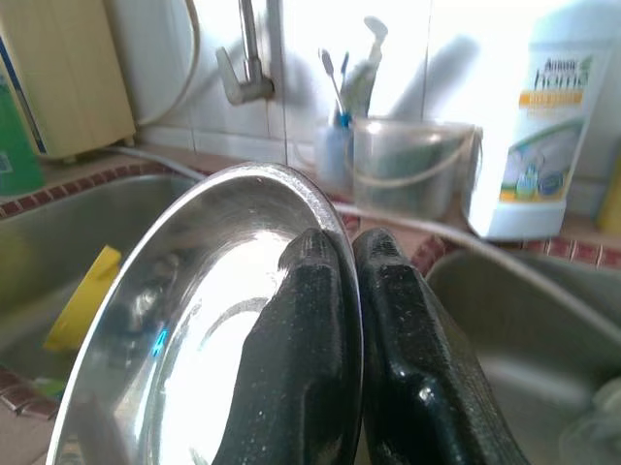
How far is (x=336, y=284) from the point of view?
0.229 feet

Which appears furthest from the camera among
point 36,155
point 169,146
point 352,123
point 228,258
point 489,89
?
point 169,146

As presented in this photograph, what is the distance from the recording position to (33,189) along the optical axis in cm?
51.7

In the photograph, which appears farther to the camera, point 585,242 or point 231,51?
point 231,51

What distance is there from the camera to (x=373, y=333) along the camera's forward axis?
67 millimetres

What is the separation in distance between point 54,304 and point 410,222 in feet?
1.57

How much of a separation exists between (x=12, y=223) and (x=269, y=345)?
552 millimetres

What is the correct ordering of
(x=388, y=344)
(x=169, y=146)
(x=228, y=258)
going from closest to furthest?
(x=388, y=344) → (x=228, y=258) → (x=169, y=146)

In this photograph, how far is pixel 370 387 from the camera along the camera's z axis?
0.213 feet

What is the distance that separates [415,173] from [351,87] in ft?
0.37

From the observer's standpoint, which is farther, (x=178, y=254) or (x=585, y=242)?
(x=585, y=242)

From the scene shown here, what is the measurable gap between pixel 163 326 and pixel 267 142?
41.4cm

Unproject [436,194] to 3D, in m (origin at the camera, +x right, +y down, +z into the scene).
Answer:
(0.115, -0.029, 0.357)

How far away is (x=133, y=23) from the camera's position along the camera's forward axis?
23.94 inches

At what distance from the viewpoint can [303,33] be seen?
0.47m

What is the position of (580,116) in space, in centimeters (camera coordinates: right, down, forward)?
(20.4, -8.3, 29.4)

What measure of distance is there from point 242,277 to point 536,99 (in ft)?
0.85

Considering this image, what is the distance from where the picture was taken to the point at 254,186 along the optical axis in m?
0.14

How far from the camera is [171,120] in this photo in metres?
0.65

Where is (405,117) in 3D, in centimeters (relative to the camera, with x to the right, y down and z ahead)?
(10.8, -12.4, 44.5)

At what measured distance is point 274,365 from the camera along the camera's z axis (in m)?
0.06

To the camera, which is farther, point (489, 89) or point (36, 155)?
point (36, 155)
